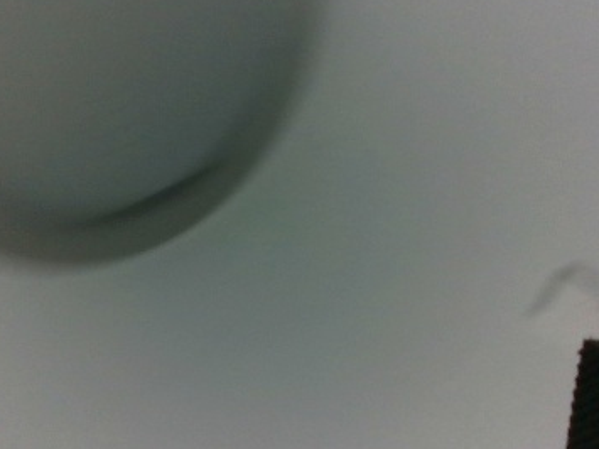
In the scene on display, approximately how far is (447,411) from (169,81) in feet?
0.56

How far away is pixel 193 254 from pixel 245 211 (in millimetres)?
27

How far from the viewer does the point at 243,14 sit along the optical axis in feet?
1.00

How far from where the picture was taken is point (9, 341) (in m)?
0.31

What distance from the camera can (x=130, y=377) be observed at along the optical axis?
309mm

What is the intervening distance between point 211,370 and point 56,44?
5.79 inches

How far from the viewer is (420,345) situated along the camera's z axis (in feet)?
1.01

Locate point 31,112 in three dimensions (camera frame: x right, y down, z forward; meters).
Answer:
(-0.110, -0.046, 0.306)

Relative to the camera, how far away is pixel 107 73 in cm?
30.5

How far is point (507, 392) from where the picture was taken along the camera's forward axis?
30.8 cm

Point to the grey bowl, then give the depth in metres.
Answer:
[73,85], 0.305 metres

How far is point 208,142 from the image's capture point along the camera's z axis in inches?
12.01

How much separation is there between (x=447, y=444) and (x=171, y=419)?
4.39 inches

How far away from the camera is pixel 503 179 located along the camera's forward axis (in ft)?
1.00

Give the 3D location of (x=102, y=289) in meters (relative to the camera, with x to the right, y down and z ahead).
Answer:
(-0.081, 0.027, 0.306)
